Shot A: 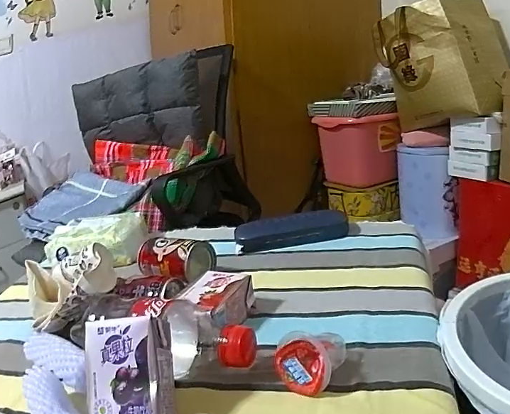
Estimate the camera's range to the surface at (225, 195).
45.0 inches
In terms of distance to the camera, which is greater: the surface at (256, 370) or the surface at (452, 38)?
the surface at (452, 38)
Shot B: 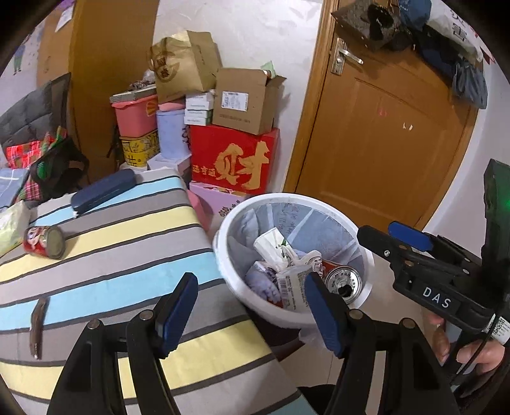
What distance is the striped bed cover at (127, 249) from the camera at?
9.0 inches
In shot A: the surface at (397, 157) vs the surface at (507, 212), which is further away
the surface at (397, 157)
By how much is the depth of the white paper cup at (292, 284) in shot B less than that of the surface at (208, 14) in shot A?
38.0 inches
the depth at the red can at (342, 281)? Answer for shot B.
8.4 inches
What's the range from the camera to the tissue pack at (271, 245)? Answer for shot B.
14.2 inches
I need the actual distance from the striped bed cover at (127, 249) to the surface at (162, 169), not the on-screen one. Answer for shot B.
8.5 inches
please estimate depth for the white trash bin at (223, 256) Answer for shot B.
9.4 inches
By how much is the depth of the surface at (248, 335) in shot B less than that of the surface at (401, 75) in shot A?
32.9 inches
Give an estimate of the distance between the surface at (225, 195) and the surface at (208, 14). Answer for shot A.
21.6 inches
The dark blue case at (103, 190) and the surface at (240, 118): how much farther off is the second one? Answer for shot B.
16.6 inches
